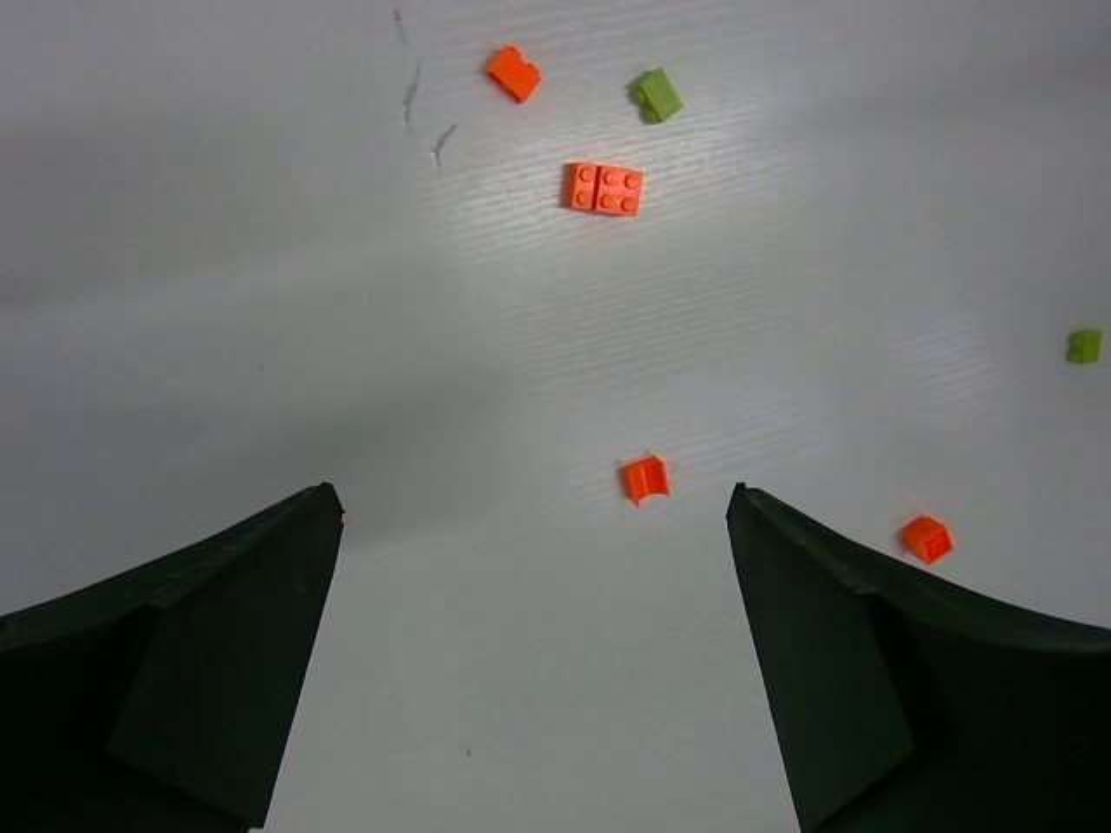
Input: Let me know the depth of the orange brick seen at (618, 183). Round it. Write numbers in words.
Output: twenty-four centimetres
Input: would the orange brick seen at (618, 183) be more than 3 centimetres across
True or false?
Output: false
